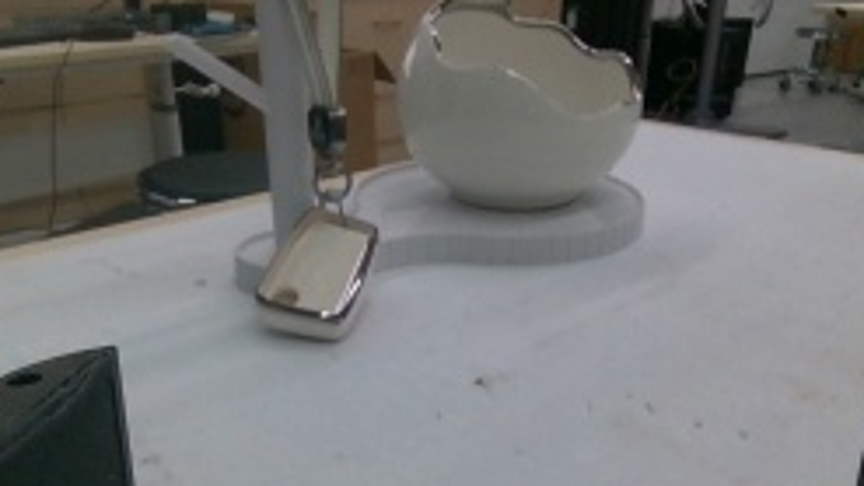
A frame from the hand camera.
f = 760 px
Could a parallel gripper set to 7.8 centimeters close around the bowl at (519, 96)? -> No
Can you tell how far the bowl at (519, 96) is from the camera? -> 0.368 meters
